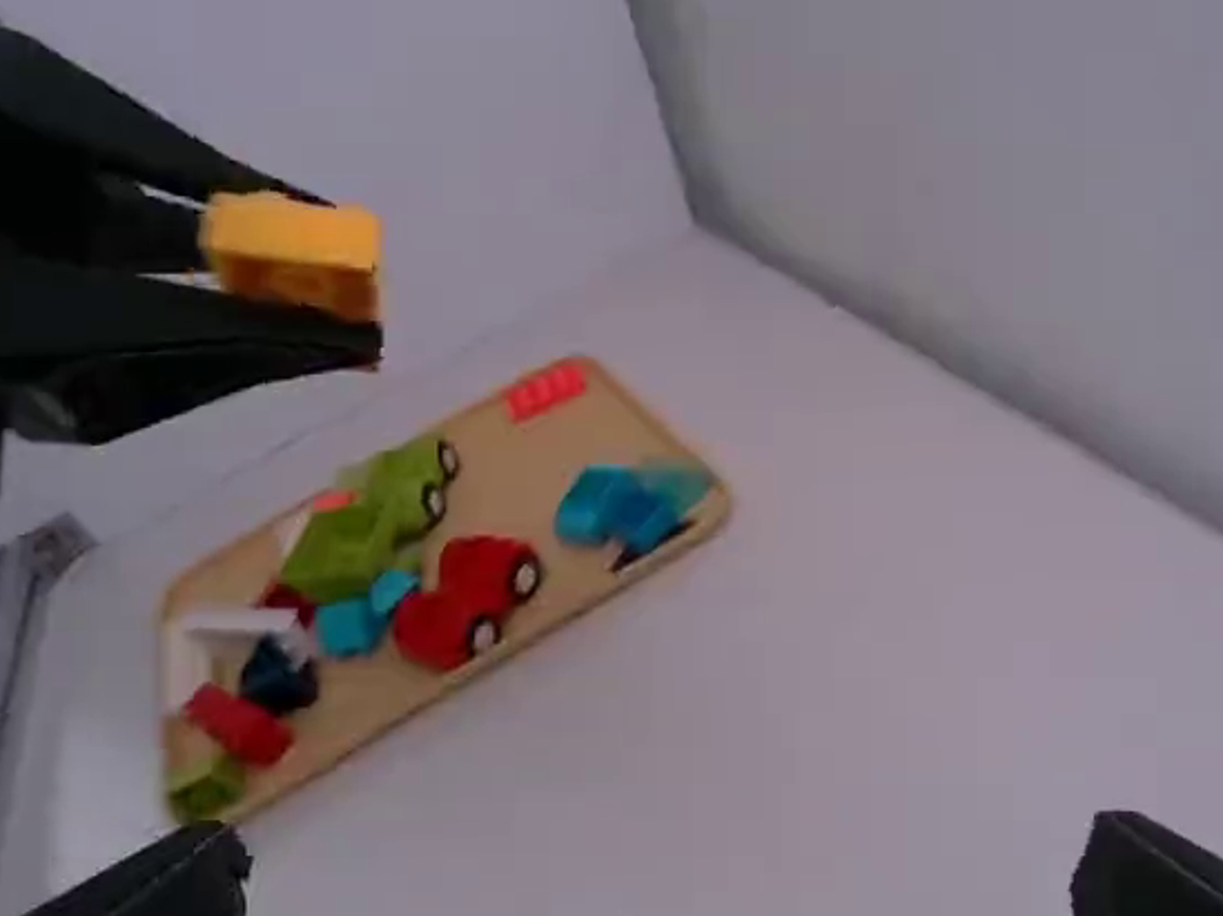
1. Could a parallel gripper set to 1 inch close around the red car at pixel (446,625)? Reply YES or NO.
NO.
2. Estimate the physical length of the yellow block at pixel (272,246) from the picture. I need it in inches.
1.4
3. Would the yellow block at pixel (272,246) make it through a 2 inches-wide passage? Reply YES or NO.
YES.
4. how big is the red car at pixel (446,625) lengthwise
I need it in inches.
3.6
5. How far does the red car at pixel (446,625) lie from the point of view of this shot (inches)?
19.8
